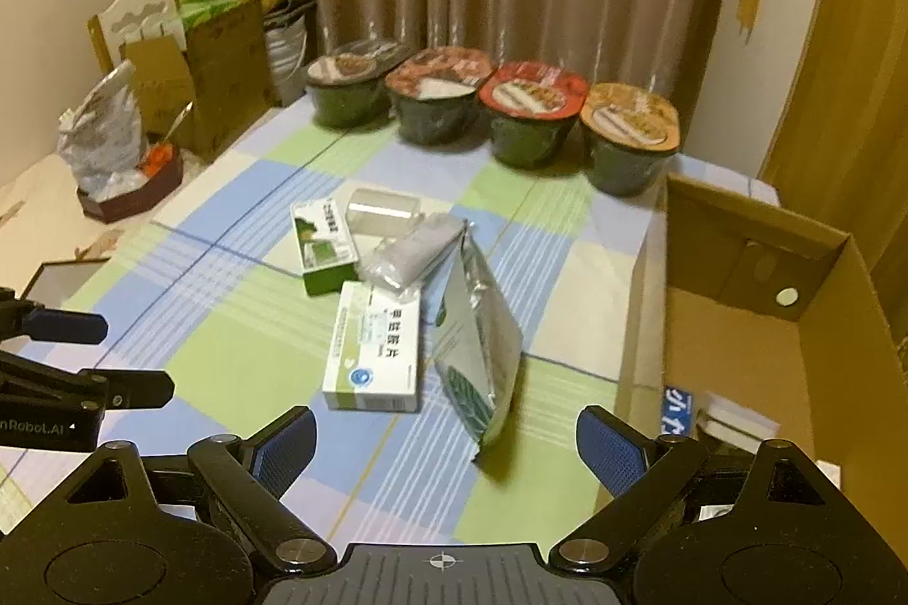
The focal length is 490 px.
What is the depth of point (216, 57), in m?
1.11
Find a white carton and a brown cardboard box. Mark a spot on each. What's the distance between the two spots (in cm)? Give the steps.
White carton: pixel (372, 355), depth ≈ 38.1 cm
Brown cardboard box: pixel (814, 363), depth ≈ 37.5 cm
Gap in the image plane ≈ 42.7 cm
Depth gap = 38.1 − 37.5 = 0.6 cm
Total distance = √(gap in the image plane² + depth gap²) = √(42.7² + 0.6²) = 42.7 cm
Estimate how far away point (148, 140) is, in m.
1.11
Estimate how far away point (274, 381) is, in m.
0.39
